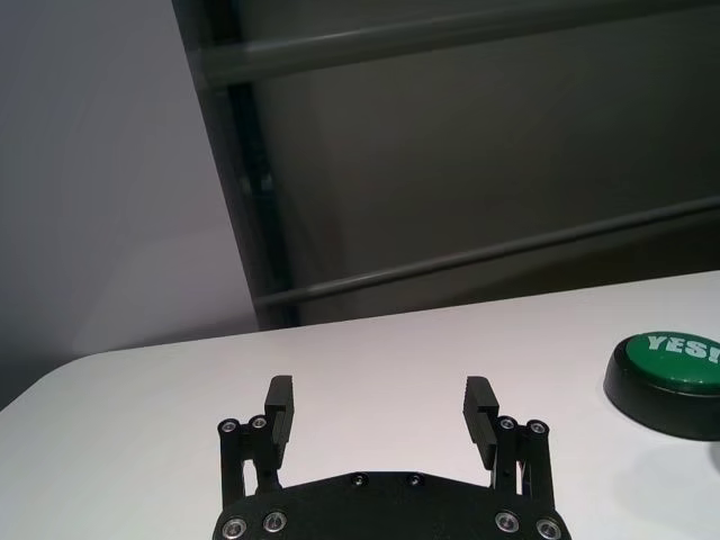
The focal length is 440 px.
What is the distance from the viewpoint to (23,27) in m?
0.362

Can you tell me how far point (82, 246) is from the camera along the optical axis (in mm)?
445

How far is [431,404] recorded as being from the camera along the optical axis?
0.293 metres

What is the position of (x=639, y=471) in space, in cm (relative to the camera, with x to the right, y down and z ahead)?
(14.2, 10.2, 21.9)

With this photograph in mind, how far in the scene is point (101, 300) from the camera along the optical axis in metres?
0.469

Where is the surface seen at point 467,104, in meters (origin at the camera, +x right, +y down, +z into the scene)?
(0.143, -0.212, 0.564)

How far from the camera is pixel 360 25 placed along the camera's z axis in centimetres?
49.9

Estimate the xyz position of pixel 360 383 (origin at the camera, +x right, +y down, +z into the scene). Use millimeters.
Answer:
(3, 85, 330)

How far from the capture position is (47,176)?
0.414 metres

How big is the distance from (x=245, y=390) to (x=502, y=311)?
0.736 feet

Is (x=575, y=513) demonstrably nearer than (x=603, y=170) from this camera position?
Yes

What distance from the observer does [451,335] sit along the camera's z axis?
362 millimetres

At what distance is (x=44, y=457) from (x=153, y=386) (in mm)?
88

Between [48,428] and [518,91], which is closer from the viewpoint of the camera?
[48,428]

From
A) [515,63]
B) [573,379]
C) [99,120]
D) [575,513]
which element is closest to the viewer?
[575,513]

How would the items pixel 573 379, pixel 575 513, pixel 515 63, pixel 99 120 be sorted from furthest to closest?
pixel 515 63, pixel 99 120, pixel 573 379, pixel 575 513

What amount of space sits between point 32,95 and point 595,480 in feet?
1.662

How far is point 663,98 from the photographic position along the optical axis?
0.630m

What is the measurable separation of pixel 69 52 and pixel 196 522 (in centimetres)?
38.5

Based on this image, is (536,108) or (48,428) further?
(536,108)

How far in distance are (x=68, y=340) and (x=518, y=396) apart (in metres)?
0.462

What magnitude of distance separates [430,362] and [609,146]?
0.508 meters

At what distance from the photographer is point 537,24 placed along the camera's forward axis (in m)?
0.564
